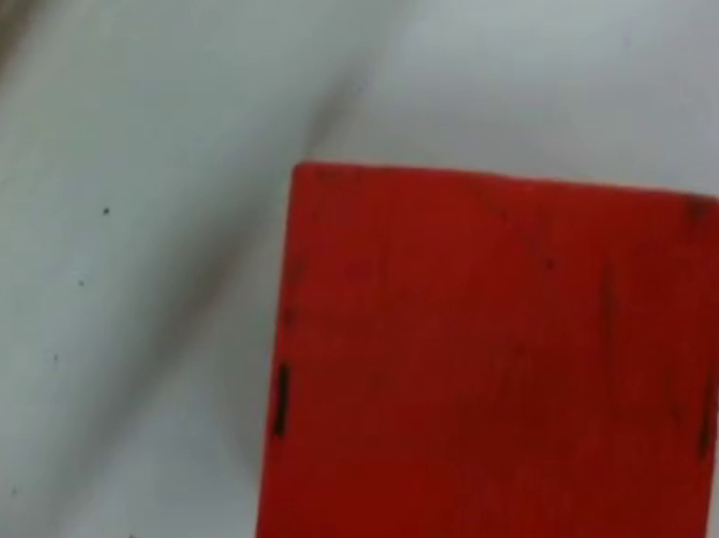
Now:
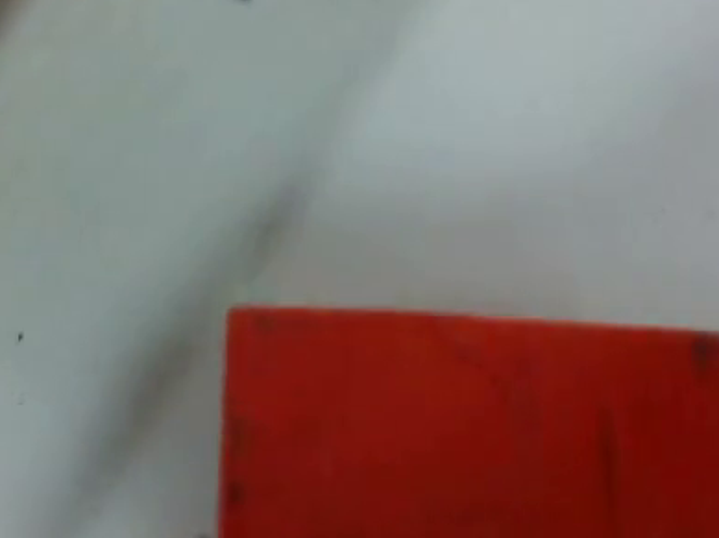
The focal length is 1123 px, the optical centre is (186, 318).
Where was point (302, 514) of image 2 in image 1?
[357, 330]
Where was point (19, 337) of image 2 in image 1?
[105, 211]
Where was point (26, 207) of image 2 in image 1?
[112, 96]
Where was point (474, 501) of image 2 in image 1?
[503, 320]
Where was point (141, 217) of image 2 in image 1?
[214, 105]
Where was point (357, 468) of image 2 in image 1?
[405, 292]
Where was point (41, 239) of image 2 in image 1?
[125, 124]
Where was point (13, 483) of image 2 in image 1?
[98, 339]
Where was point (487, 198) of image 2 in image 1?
[526, 90]
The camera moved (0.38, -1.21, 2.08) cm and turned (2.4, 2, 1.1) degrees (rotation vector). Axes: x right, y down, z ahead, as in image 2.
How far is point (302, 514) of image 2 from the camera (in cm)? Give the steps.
Same point in image 1: (357, 330)
Lens distortion: small
Without the rotation = (357, 330) rotated by (-2.4, -2, -1.1) degrees = (318, 374)
Disparity in y = 374 - 514 = -140 px
Pixels from centre = 374 - 318 = 56 px
Depth = (focal length * move down - pixels from centre * move ahead) / disparity = (1123 * (-1.21) - 56 * 2.08) / (-140) = (-1358.83 - 116.48) / (-140) = -1475.31 / (-140) = 10.5 cm
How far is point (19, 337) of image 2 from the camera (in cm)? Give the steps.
Same point in image 1: (105, 211)
Lens distortion: small
Without the rotation = (105, 211) rotated by (-2.4, -2, -1.1) degrees = (64, 260)
Disparity in y = 260 - 337 = -77 px
Pixels from centre = 260 - 318 = -58 px
Depth = (focal length * move down - pixels from centre * move ahead) / disparity = (1123 * (-1.21) - (-58) * 2.08) / (-77) = (-1358.83 - (-120.64)) / (-77) = -1238.19 / (-77) = 16.1 cm
